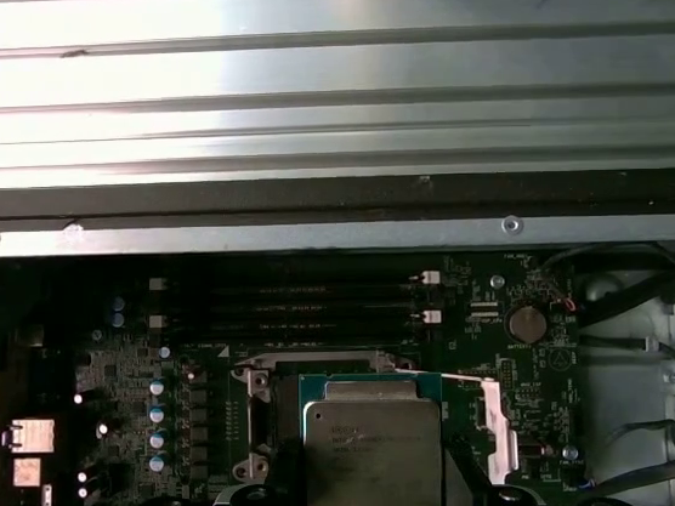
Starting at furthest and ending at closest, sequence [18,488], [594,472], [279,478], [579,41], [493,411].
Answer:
1. [579,41]
2. [594,472]
3. [18,488]
4. [493,411]
5. [279,478]

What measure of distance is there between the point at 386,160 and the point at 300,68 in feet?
0.269

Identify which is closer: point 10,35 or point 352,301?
point 352,301

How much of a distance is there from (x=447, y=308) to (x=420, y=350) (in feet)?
0.090

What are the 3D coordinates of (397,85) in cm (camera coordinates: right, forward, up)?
(3.8, 30.6, 10.7)

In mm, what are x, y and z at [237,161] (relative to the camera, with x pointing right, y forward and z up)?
(-64, 306, 58)

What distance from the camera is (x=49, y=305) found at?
0.877 feet

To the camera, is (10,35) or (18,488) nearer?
(18,488)

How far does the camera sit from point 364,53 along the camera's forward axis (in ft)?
1.011

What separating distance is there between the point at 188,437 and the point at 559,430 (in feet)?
0.675

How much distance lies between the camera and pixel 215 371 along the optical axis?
27.1cm

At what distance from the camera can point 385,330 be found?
268 mm

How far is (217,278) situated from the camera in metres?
0.275

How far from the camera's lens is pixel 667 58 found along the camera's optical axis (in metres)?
0.301

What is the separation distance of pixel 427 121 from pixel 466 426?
0.183m

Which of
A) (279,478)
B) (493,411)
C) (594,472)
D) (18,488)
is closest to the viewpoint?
(279,478)

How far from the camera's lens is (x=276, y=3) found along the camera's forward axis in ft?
1.024

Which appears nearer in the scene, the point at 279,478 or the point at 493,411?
the point at 279,478

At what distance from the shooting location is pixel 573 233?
123 millimetres

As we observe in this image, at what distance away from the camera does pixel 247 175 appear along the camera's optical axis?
12.01 inches

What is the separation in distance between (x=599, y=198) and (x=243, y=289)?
19.5 centimetres

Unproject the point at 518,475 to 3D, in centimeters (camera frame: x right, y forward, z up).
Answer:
(9.9, 26.2, -12.2)

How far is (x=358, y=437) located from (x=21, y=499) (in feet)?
0.699
